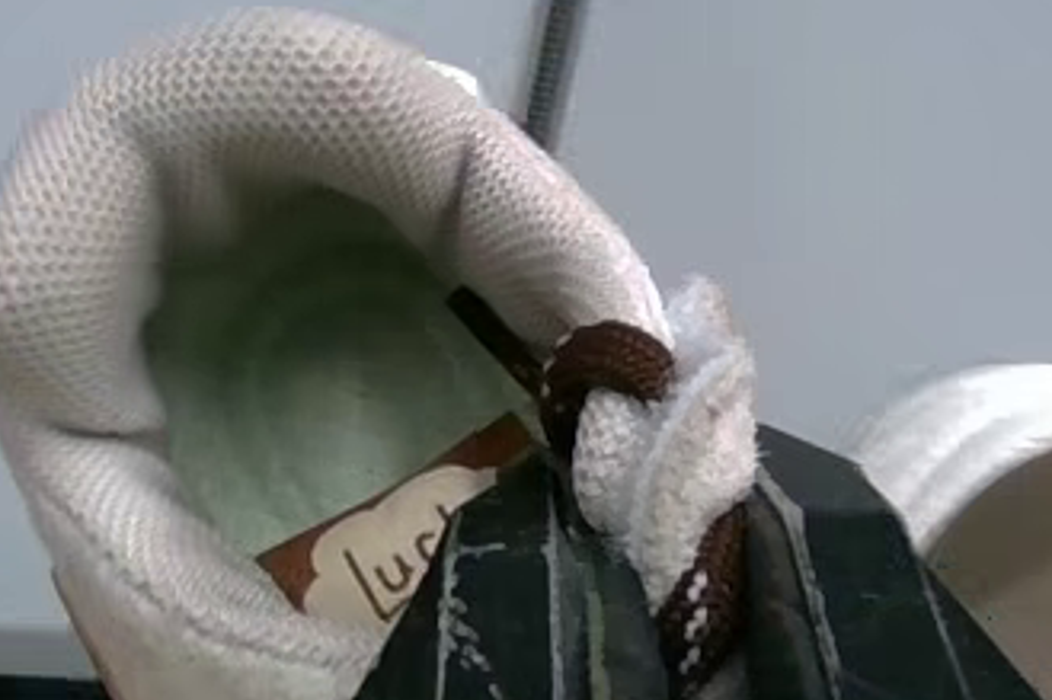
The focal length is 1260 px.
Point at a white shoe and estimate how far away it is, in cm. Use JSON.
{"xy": [266, 177], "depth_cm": 9.4}
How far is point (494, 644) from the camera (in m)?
0.067
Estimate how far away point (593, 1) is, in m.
0.717
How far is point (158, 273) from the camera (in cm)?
9.8
